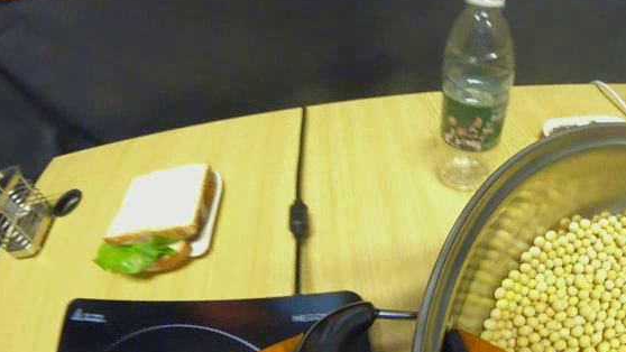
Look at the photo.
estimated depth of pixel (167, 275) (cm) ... 33.0
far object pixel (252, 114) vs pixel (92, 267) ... pixel (252, 114)
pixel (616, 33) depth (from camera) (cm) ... 38.7
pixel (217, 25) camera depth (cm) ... 47.9
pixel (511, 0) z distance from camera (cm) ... 40.1
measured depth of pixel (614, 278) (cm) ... 14.5
